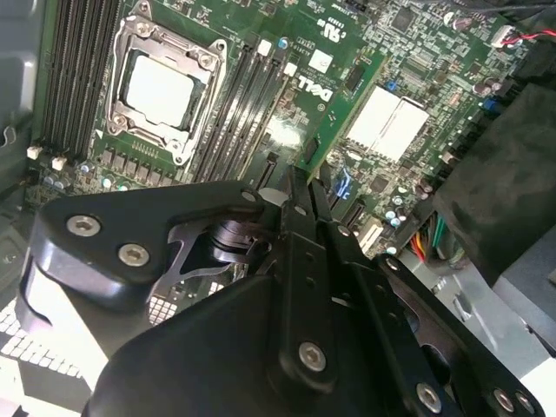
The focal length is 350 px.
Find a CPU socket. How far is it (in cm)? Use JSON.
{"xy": [167, 77], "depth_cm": 24.3}
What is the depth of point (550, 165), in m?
0.172
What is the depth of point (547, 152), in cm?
17.7
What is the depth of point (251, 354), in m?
0.068
